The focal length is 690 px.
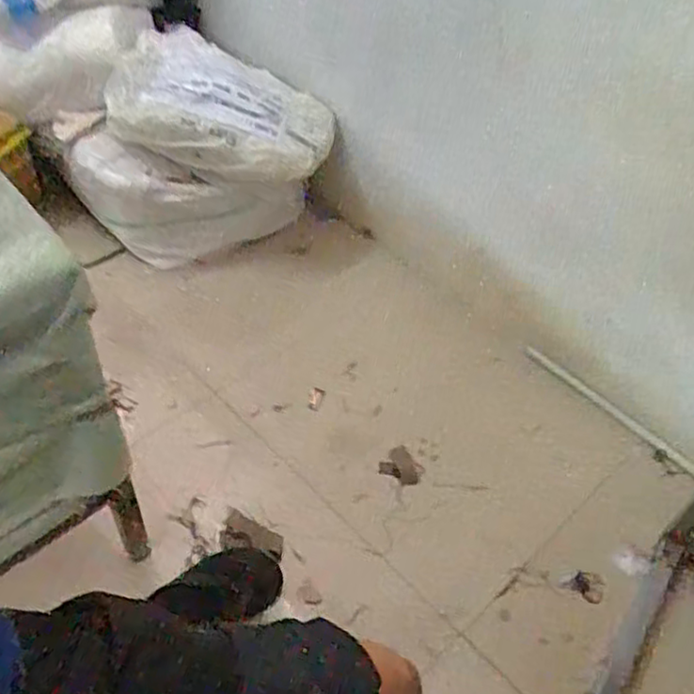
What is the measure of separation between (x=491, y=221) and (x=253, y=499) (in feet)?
2.387

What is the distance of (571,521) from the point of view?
1.189m

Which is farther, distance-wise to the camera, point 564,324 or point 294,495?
point 564,324

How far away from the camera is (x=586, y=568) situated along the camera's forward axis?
3.674ft

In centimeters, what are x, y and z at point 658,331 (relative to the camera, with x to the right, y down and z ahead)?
(59.5, -3.0, 132.0)

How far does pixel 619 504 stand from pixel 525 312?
444mm

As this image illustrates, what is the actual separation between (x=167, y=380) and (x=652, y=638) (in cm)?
90.6

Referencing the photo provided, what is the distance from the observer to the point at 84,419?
78.0 centimetres

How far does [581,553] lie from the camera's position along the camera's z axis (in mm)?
1144

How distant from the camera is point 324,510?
1174 millimetres

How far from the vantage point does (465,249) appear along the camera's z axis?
4.895 ft

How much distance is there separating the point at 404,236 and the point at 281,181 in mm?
326

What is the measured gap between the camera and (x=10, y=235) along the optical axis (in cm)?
60.8

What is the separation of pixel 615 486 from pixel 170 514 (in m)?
0.779

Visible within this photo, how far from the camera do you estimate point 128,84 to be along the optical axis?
1.359m

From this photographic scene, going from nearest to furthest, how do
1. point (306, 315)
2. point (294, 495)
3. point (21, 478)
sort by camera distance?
point (21, 478) → point (294, 495) → point (306, 315)

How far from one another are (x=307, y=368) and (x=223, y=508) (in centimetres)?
38.3

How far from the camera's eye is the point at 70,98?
136.4 centimetres

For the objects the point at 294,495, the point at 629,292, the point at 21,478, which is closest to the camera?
the point at 21,478

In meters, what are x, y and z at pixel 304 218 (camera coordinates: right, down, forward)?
(-0.091, -0.271, 1.470)

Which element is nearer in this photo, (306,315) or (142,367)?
(142,367)

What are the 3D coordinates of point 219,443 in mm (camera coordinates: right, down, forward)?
(-225, 171, 1225)

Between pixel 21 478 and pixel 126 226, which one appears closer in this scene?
pixel 21 478
